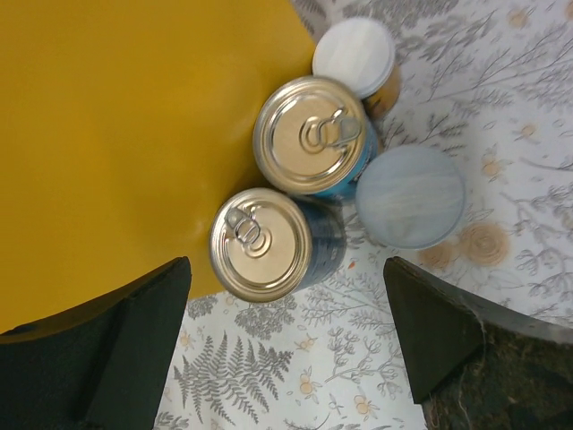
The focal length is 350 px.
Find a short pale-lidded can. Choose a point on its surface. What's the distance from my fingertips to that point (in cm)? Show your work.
Where the fingertips would meet: pixel (288, 262), depth ≈ 14.9 cm
Short pale-lidded can: pixel (275, 245), depth ≈ 25.9 cm
Forward = object depth − fingertip depth = 25.9 − 14.9 = 11.0 cm
Right of the fingertips ≈ -1.0 cm
Down from the fingertips ≈ 0.1 cm
Total distance = √(forward² + right² + down²) = √(11.0² + (-1.0)² + 0.1²) = 11.0 cm
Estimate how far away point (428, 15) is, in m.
0.329
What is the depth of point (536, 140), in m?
0.292
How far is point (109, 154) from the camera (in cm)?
17.0
